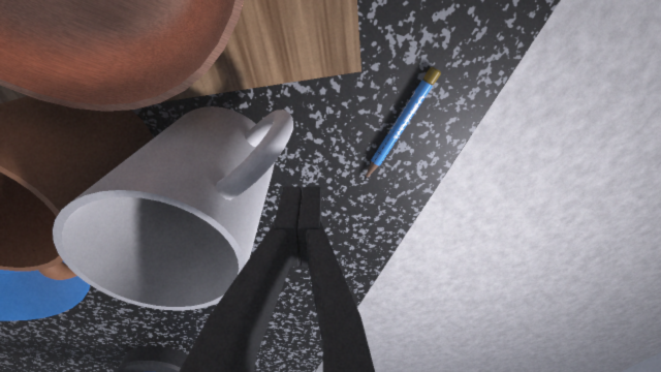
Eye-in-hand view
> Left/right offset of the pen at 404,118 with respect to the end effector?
The arm's lateral step to align the jaws with the pen at 404,118 is 64 millimeters right.
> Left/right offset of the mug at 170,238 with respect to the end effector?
The arm's lateral step to align the jaws with the mug at 170,238 is 87 millimeters left.
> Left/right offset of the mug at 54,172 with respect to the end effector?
The arm's lateral step to align the jaws with the mug at 54,172 is 113 millimeters left.
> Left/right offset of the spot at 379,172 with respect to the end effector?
The arm's lateral step to align the jaws with the spot at 379,172 is 53 millimeters right.
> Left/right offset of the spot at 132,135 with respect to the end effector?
The arm's lateral step to align the jaws with the spot at 132,135 is 113 millimeters left.
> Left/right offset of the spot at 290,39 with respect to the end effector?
The arm's lateral step to align the jaws with the spot at 290,39 is 10 millimeters left.
